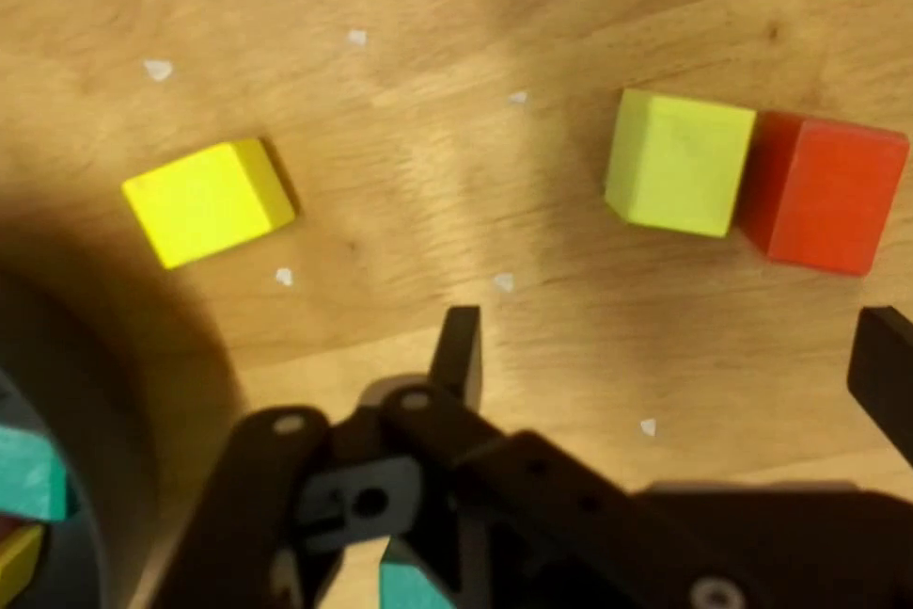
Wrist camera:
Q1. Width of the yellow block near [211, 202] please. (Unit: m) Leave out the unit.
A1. 0.029

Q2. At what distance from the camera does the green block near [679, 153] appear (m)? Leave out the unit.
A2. 0.181

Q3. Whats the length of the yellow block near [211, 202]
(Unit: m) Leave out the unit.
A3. 0.041

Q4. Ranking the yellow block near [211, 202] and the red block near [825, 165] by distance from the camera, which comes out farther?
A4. yellow block

